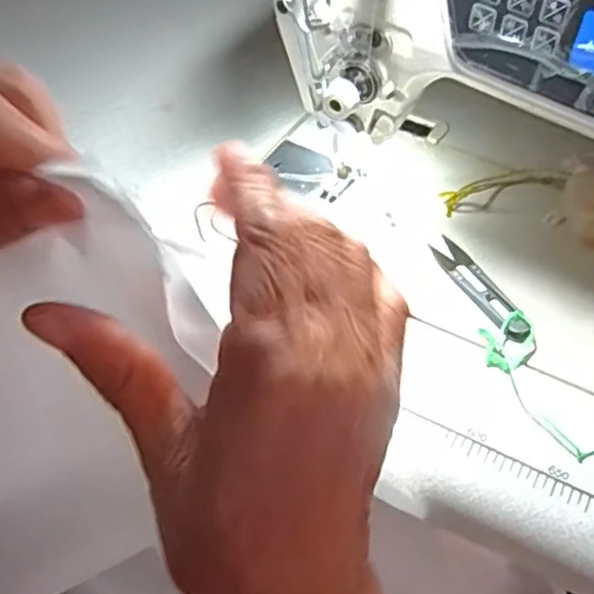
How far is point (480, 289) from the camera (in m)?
0.432
